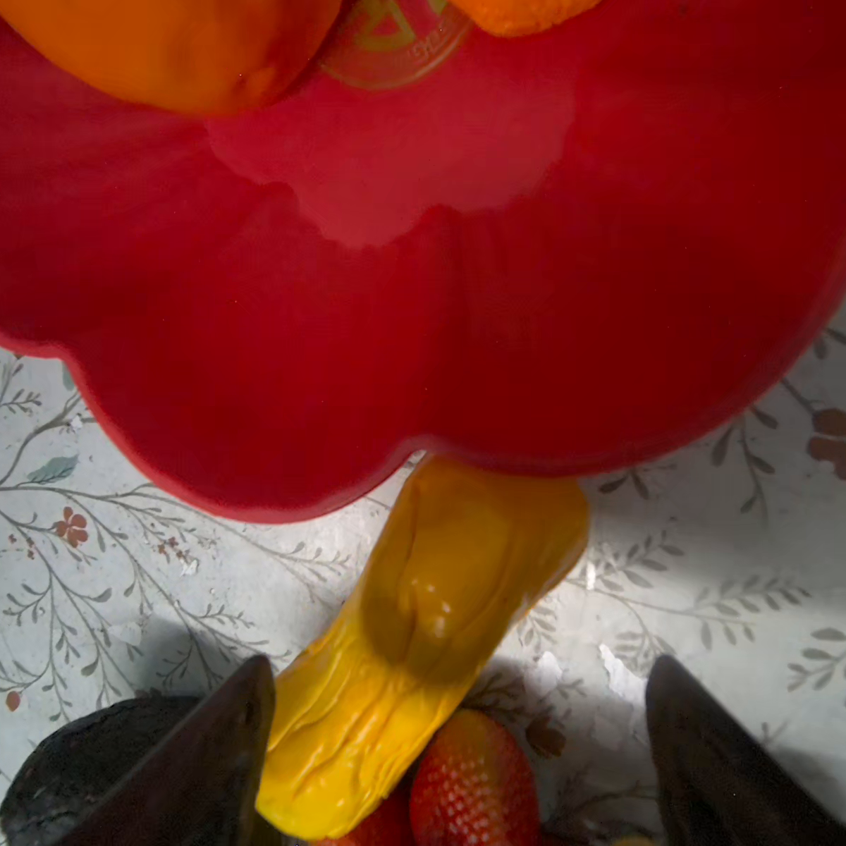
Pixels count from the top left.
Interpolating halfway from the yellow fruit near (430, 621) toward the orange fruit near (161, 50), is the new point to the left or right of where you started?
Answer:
Left.
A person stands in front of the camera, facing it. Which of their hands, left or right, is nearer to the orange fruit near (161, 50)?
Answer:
Right.
